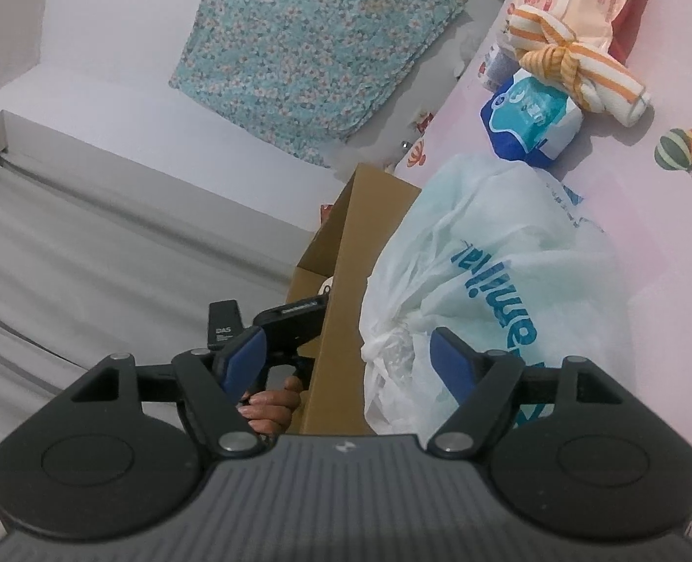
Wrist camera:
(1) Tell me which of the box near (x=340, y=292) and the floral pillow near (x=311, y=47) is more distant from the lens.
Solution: the floral pillow
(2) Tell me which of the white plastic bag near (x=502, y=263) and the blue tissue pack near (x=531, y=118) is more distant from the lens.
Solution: the blue tissue pack
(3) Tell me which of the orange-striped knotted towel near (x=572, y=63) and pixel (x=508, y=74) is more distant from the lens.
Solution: pixel (x=508, y=74)
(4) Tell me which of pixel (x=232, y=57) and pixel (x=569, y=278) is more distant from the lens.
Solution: pixel (x=232, y=57)
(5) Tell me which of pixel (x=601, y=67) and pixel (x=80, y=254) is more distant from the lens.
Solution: pixel (x=80, y=254)
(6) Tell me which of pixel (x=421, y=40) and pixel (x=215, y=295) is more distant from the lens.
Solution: pixel (x=215, y=295)
